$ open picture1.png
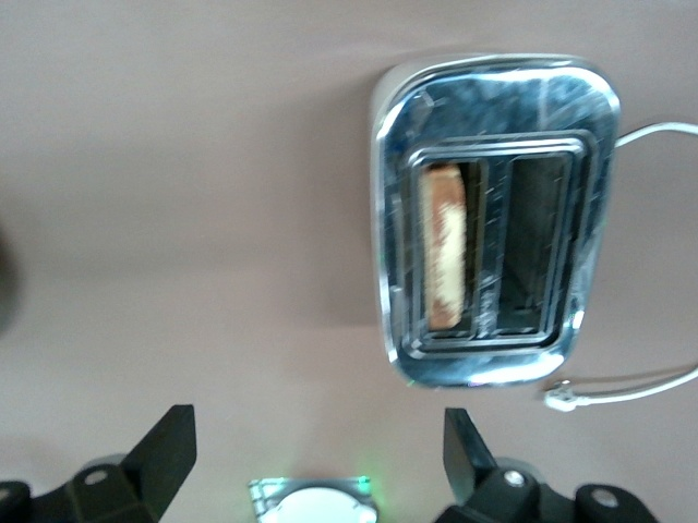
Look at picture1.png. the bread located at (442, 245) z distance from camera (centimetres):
25.1
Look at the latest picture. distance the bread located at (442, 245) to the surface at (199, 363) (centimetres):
43.9
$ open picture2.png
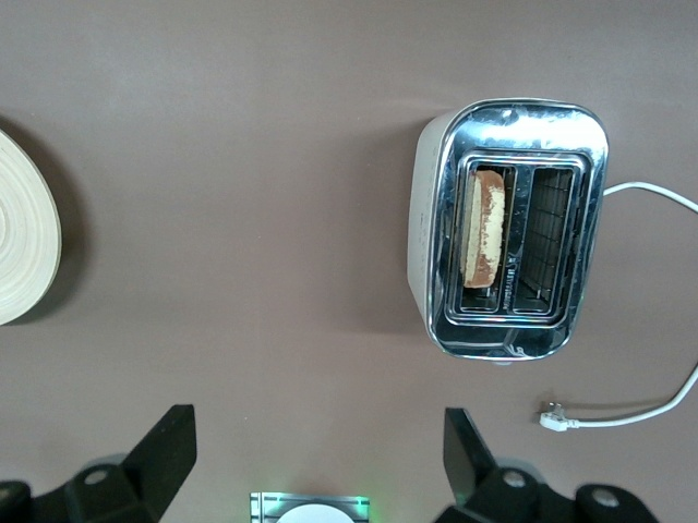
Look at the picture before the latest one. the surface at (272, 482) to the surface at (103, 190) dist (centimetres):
51.0
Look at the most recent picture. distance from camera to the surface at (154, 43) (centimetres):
51.3
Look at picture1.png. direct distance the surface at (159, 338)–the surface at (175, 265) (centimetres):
11.6
